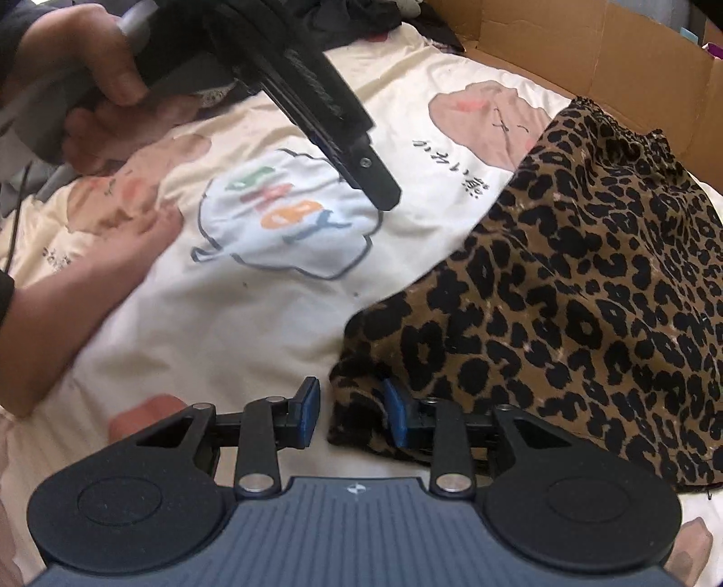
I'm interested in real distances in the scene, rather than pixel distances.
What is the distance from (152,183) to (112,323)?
6.78 inches

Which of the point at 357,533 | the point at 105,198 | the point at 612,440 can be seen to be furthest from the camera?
the point at 105,198

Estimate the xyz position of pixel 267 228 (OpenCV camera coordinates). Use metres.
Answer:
(-0.069, -0.060, 0.247)

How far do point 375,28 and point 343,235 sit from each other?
0.487 meters

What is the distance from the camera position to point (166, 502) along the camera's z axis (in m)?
0.045

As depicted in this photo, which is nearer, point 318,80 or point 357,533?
point 357,533

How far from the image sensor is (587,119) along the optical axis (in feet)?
0.752

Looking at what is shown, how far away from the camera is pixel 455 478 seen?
5.7 cm

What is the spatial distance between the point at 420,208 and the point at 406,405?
180 mm

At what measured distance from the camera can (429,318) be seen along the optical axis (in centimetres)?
16.2

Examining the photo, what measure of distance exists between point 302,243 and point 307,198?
0.051 meters

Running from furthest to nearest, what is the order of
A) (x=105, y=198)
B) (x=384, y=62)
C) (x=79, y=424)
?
(x=384, y=62) → (x=105, y=198) → (x=79, y=424)

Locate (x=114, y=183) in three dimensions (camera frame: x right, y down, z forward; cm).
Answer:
(-29.2, -14.8, 30.4)

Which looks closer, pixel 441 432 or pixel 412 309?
pixel 441 432

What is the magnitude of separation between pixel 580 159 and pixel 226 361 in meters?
0.310

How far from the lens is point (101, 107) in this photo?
0.098 metres

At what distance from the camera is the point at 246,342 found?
0.190 metres

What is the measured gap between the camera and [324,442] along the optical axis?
157 millimetres

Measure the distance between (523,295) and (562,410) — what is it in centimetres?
7.2

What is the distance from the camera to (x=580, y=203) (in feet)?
0.680

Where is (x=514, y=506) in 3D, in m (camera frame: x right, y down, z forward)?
(0.027, 0.035, 0.046)

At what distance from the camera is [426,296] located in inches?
6.63

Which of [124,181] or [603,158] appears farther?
[124,181]
